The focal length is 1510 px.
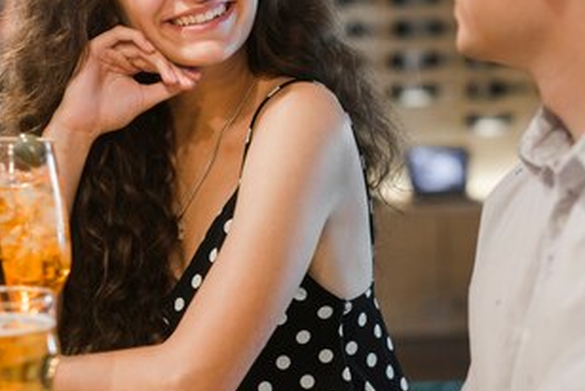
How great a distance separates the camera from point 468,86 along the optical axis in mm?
6532

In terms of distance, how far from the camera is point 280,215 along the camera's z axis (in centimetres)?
176

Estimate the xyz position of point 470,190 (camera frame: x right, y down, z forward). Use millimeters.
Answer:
(777, -21, 6573)

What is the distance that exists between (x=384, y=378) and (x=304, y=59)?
0.45 meters

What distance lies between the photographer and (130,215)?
6.73 feet

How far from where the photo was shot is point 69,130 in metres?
2.06

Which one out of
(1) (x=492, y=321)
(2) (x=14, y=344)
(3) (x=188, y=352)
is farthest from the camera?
(3) (x=188, y=352)

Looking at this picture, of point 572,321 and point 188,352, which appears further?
point 188,352

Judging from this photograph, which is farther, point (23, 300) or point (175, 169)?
point (175, 169)

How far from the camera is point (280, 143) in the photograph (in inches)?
72.3

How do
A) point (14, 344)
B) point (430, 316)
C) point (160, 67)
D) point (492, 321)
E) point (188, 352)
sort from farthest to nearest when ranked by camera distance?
point (430, 316) > point (160, 67) > point (188, 352) > point (492, 321) > point (14, 344)

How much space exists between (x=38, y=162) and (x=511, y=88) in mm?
5240

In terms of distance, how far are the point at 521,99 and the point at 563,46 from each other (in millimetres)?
5427

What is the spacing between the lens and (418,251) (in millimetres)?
5949

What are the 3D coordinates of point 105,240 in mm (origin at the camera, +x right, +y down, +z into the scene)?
(-253, 60, 2050)

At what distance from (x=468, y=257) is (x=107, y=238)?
4069 mm

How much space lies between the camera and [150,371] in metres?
1.63

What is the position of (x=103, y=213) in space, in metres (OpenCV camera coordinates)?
(-0.26, 0.02, 2.06)

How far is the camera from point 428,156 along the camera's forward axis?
20.7 ft

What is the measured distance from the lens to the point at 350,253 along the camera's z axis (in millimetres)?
1927

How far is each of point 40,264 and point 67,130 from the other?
60 centimetres

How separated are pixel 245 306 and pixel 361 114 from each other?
1.86 ft

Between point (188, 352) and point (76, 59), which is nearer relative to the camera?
point (188, 352)
